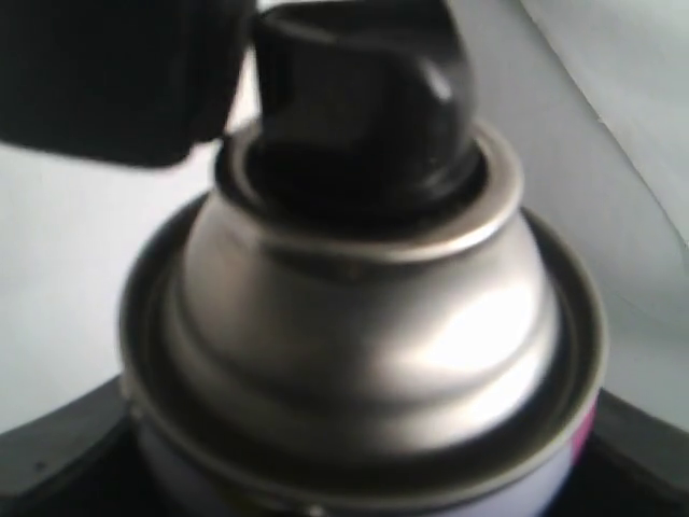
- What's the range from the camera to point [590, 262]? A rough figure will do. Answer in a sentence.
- The camera is separated from point [590, 262] by 74 cm.
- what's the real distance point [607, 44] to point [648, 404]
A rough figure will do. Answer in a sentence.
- The Euclidean distance from point [607, 44] to point [648, 404] measures 50 cm.
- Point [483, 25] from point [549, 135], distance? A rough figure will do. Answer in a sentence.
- A straight line from point [483, 25] to point [549, 135] would be 17 cm long.
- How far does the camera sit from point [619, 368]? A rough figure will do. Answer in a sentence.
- In this image, the depth of point [619, 368] is roughly 77 cm.
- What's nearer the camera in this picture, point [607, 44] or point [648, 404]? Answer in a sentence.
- Out of point [607, 44] and point [648, 404], closest to the camera is point [607, 44].
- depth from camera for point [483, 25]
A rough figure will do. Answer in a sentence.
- Point [483, 25] lies at roughly 72 cm from the camera.
